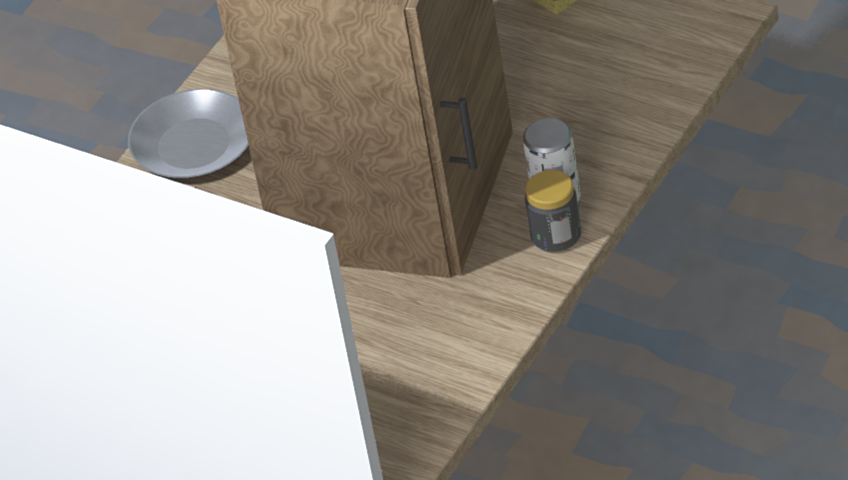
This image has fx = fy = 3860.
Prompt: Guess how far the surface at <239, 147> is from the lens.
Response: Approximately 5.35 metres.

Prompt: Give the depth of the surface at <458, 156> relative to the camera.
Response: Approximately 5.06 metres.

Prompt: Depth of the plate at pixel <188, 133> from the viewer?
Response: Approximately 5.40 metres.

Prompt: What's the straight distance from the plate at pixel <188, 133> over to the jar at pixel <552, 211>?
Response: Approximately 0.60 metres.

